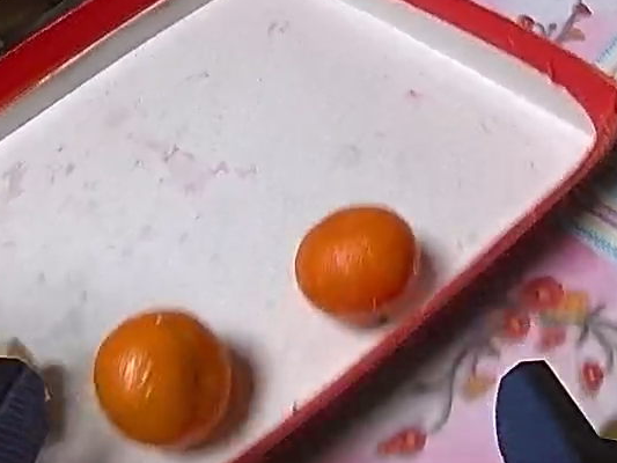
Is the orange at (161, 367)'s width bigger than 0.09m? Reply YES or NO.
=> NO
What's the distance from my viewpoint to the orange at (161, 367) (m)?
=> 0.172m
